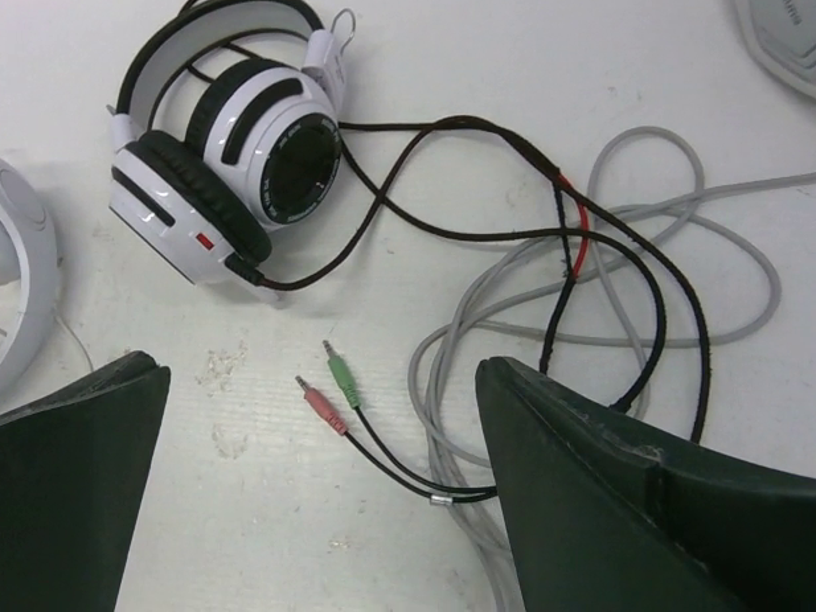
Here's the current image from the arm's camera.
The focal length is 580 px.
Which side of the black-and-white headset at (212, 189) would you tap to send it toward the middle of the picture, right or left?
left
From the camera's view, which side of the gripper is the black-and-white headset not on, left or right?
right
